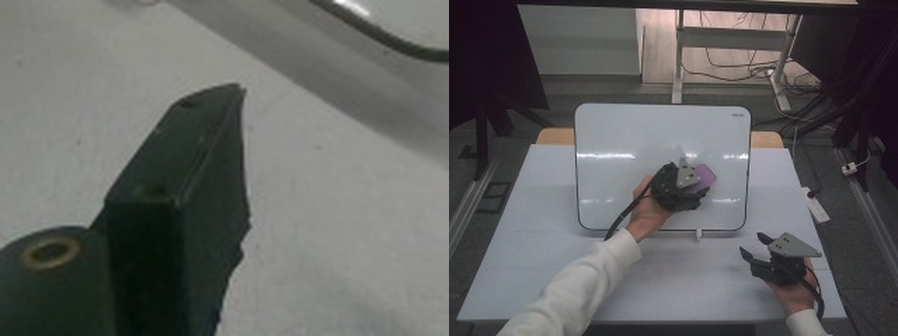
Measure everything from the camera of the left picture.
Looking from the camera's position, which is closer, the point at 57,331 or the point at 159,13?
the point at 57,331

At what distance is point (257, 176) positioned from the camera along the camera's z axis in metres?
0.17

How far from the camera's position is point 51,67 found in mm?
190

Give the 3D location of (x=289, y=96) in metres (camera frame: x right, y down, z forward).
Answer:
(0.019, -0.020, 0.180)

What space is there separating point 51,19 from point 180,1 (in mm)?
38

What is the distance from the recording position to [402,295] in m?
0.14

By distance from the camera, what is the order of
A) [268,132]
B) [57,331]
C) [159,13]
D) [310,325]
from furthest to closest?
[159,13] > [268,132] > [310,325] > [57,331]

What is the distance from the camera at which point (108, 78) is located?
0.19 metres

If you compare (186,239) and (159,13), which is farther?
(159,13)

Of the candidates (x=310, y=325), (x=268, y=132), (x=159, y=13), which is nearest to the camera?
(x=310, y=325)

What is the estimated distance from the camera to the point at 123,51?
19.3 cm

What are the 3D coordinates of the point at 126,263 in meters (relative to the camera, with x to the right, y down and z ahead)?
(-0.010, 0.010, 0.076)

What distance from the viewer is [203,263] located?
0.265 feet

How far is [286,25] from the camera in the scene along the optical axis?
0.20 meters

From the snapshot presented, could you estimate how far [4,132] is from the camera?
0.582 ft

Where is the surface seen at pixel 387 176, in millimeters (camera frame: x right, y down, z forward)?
(42, 2, 162)

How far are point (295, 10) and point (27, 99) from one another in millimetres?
82

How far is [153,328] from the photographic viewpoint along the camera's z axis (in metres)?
0.08

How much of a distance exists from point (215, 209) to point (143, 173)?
0.01m

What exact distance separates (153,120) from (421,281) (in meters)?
0.08
